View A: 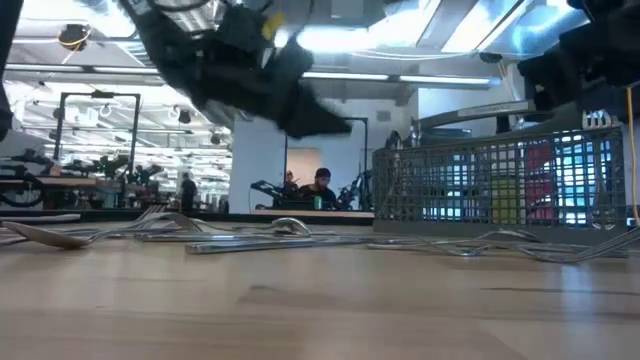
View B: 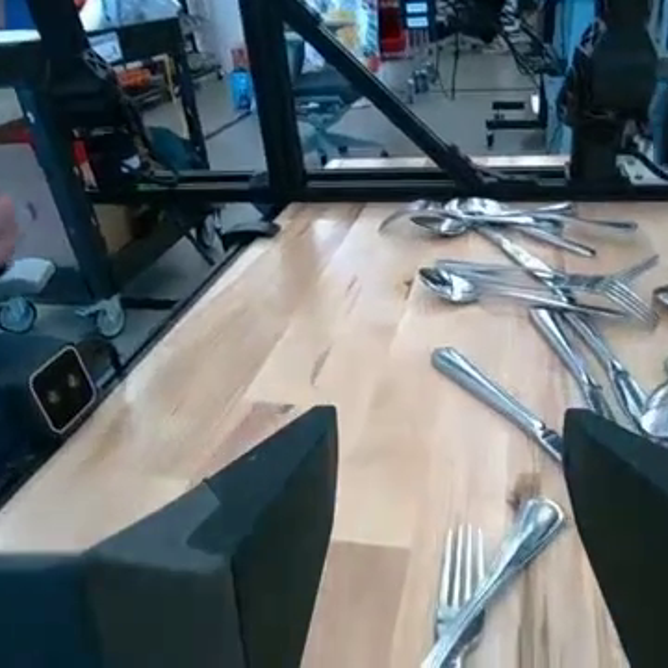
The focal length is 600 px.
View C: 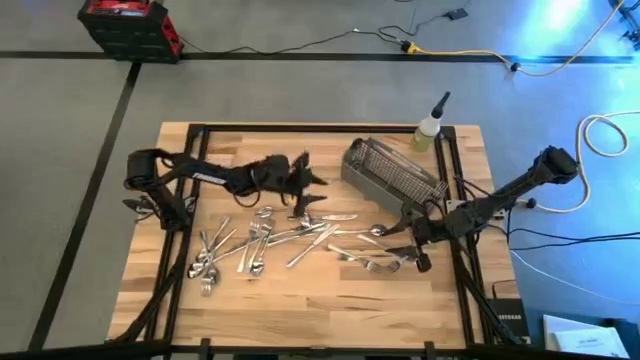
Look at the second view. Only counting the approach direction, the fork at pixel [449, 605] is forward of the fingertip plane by 4.1 in.
